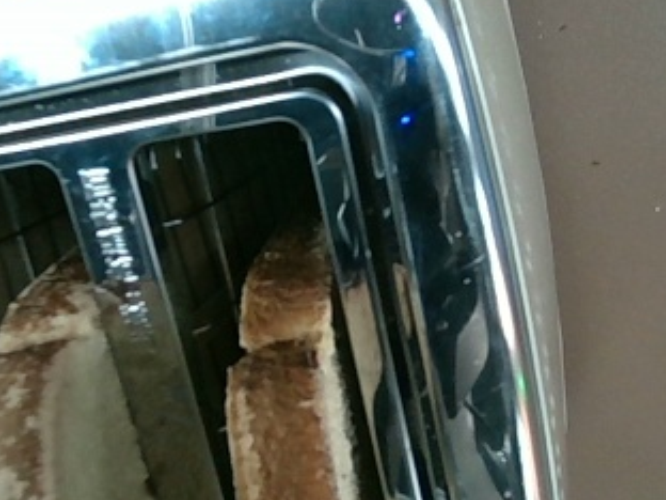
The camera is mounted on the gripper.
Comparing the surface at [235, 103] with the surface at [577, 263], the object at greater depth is the surface at [577, 263].
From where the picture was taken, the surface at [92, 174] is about 165 millimetres away.
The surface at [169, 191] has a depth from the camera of 175 millimetres.
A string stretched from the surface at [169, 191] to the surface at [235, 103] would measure 31 millimetres.
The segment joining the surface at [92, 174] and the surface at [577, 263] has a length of 223 millimetres.
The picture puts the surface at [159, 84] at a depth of 155 millimetres.
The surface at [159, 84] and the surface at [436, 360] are 74 millimetres apart.
